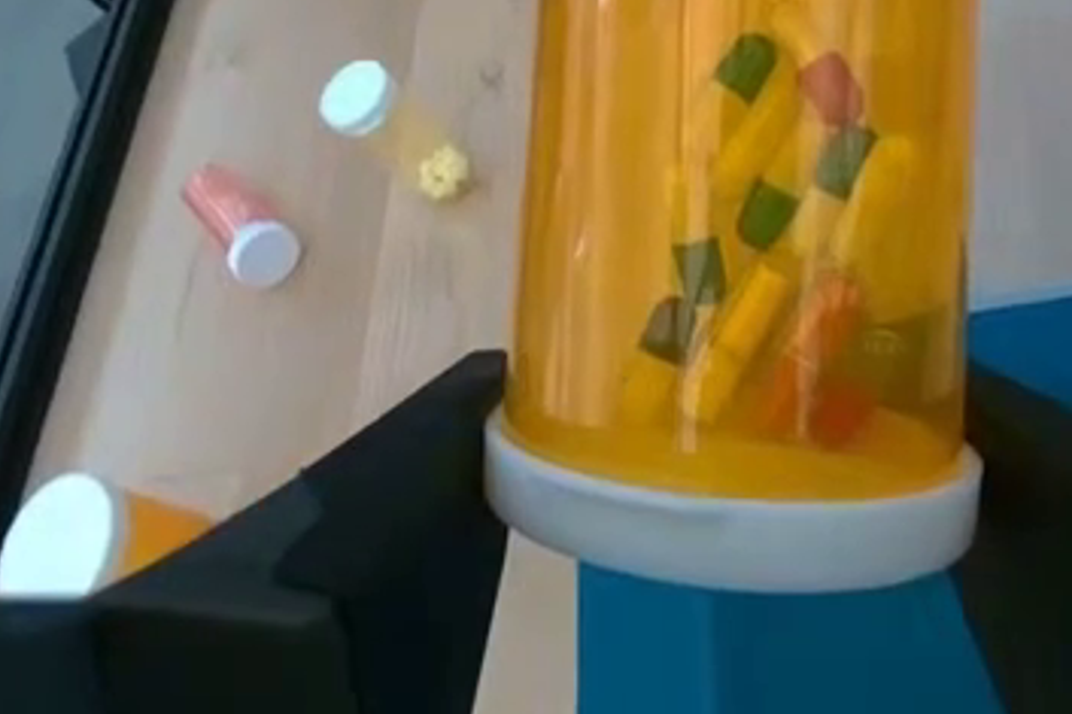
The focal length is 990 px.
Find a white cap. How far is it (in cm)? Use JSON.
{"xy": [356, 98], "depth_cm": 32.8}
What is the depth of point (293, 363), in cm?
37.0
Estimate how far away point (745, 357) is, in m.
0.07
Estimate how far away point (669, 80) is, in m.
0.08
